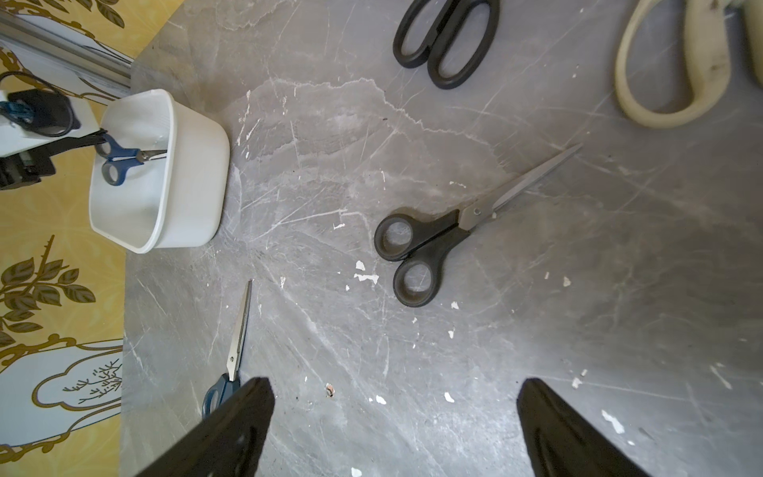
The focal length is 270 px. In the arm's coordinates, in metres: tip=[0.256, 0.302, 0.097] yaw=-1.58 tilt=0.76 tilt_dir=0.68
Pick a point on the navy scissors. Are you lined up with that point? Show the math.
Navy scissors: at (120, 158)
Where the gripper would land if lowered vertically: (463, 336)
Error right in the image ≈ -0.408 m
Error up in the image ≈ 0.169 m
Image right, in the arm's axes = (cos(yaw), sin(yaw)) = (cos(-1.58), sin(-1.58)) = (-0.009, -1.000)
Image up, in the arm's axes = (-sin(yaw), cos(yaw)) = (1.000, -0.009)
Move = error right · image right + error up · image up = -0.408 · (-0.009, -1.000) + 0.169 · (1.000, -0.009) = (0.173, 0.406) m
New position = tip + move = (0.256, 0.302) + (0.173, 0.406) = (0.429, 0.708) m
Length of the move = √(0.173² + 0.406²) = 0.441 m
Lined up (within 0.02 m)? 0.441 ≥ 0.02, so no
